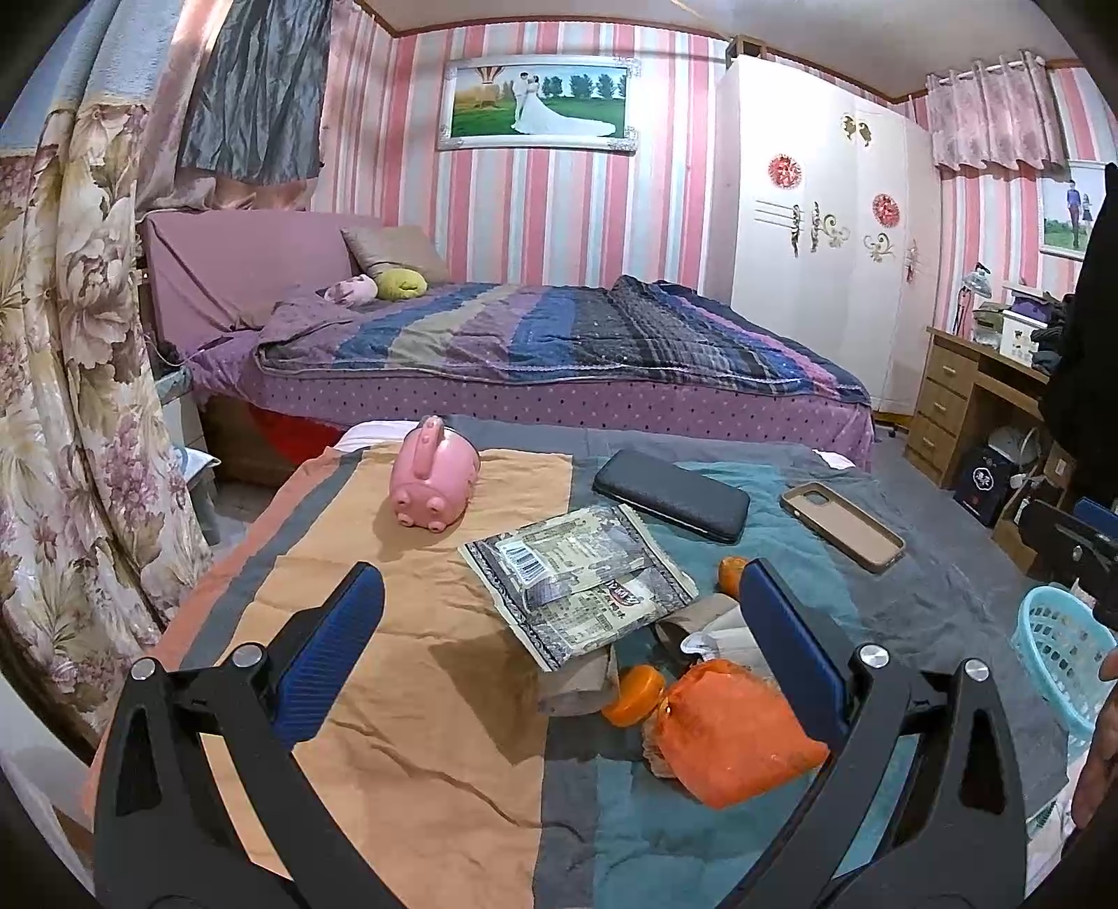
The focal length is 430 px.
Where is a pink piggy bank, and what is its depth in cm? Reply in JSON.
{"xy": [437, 465], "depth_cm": 34.9}
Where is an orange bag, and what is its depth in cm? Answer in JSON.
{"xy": [731, 736], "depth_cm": 15.2}
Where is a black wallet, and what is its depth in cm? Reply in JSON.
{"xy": [650, 484], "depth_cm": 42.2}
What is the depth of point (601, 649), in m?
0.22
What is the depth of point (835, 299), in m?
2.05
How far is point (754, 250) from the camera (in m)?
2.00
